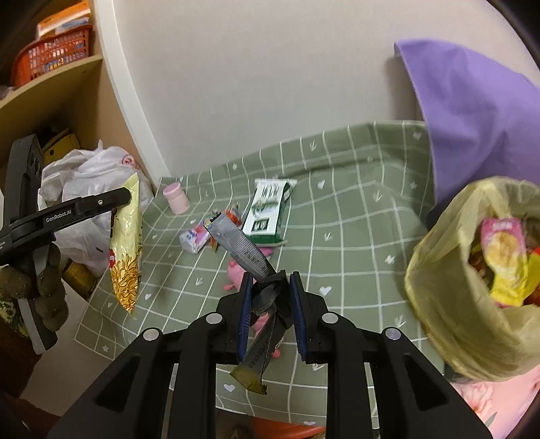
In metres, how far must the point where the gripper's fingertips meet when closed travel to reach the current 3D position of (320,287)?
0.152

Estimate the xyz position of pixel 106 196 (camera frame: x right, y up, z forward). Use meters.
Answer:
(-0.163, 0.031, 0.159)

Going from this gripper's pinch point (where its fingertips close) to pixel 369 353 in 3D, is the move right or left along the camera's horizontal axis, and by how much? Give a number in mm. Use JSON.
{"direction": "right", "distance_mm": 35}

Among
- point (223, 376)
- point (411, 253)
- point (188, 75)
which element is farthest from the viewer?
point (188, 75)

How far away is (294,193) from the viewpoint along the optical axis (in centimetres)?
40.2

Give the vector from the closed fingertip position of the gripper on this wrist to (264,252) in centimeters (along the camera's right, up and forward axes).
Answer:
(-0.9, -0.1, 18.7)

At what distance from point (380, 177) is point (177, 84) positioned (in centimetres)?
46.0

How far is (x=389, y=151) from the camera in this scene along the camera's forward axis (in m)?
0.302

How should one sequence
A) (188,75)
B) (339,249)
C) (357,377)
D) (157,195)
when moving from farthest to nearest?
(157,195), (188,75), (339,249), (357,377)

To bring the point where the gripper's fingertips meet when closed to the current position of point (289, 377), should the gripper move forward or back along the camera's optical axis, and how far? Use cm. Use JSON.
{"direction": "forward", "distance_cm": 5.2}

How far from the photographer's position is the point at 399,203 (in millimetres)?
279

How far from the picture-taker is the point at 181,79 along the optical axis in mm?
342

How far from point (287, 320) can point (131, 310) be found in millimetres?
189

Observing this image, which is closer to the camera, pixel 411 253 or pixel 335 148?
pixel 411 253

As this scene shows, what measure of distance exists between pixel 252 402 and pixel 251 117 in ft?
1.552

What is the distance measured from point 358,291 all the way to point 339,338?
8.02 inches

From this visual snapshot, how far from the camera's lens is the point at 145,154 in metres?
0.456

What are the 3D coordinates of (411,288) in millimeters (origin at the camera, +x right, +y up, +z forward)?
(165, -72, 193)

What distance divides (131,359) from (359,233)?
0.315 meters

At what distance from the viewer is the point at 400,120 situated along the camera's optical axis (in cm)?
30.1

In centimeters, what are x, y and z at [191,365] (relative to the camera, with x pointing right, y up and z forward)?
(-2.3, -4.1, 4.9)

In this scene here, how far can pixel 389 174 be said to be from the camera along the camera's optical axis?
307 millimetres

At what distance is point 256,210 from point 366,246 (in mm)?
187

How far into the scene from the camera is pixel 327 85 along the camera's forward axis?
0.304 metres

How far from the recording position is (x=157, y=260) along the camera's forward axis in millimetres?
378

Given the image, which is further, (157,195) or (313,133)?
(157,195)

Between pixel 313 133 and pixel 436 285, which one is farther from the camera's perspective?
pixel 313 133
